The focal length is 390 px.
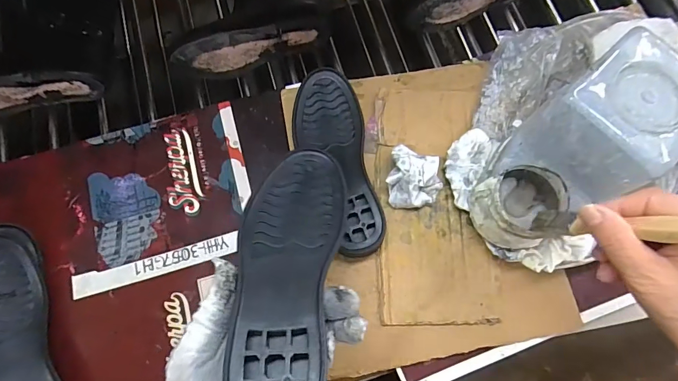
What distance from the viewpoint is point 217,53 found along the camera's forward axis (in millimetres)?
486

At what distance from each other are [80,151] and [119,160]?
0.164 ft

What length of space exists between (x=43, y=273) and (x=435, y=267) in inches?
16.25

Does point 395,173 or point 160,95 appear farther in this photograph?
point 160,95

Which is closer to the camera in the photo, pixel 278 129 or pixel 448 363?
pixel 448 363

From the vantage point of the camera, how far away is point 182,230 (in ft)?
1.435

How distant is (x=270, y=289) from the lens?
265 millimetres

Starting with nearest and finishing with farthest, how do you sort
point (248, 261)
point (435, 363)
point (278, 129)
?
point (248, 261) → point (435, 363) → point (278, 129)

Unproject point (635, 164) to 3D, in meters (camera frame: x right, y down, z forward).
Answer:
(0.231, -0.020, 0.306)

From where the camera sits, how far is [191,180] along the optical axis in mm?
451

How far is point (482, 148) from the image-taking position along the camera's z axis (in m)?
0.426

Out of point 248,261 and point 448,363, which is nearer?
point 248,261

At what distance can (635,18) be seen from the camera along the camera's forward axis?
1.506ft

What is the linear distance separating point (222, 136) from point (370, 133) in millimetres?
174

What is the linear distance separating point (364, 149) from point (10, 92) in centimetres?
43.7

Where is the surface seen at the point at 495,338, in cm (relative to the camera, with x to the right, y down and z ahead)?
(15.6, 14.8, 39.0)

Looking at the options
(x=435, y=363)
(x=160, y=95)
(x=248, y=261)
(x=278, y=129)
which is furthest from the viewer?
(x=160, y=95)

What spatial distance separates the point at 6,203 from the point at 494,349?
562mm

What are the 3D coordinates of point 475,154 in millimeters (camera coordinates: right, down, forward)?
(147, -38, 422)

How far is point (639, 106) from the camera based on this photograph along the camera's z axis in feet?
1.041

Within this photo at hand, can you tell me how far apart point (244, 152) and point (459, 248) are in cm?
26.0

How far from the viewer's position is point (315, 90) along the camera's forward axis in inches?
17.98

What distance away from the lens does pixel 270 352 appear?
240 millimetres
